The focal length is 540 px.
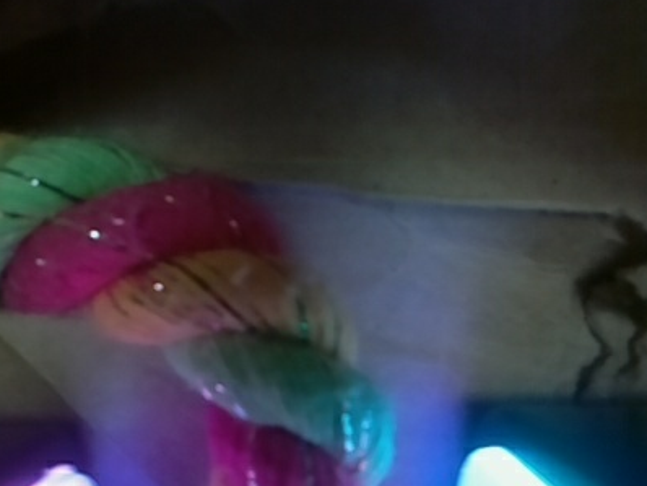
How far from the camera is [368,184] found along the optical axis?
75 millimetres

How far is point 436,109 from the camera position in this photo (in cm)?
7.7

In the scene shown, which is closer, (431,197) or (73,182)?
(73,182)

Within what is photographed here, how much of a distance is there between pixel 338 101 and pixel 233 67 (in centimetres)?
1.5

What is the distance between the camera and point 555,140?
0.079 meters

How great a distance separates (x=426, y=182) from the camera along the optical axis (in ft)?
0.251

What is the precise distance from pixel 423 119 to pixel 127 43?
42 millimetres

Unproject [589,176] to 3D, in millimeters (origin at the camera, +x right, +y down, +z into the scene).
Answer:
(38, -9, 79)

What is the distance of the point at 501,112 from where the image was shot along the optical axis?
0.256ft

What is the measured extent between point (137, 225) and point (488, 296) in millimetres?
49

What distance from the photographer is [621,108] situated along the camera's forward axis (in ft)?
0.264

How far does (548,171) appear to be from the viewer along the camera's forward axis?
3.10 inches

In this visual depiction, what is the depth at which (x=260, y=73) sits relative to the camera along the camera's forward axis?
7.4cm

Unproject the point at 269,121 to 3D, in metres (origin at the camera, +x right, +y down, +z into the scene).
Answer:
(-0.007, -0.017, 0.073)

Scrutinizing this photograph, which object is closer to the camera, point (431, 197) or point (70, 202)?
point (70, 202)

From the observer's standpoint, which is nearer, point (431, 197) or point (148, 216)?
point (148, 216)

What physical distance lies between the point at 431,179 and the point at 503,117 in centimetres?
1.3

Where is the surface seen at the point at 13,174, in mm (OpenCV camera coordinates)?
(-33, -8, 54)

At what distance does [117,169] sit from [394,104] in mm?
39

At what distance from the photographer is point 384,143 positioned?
0.076 metres
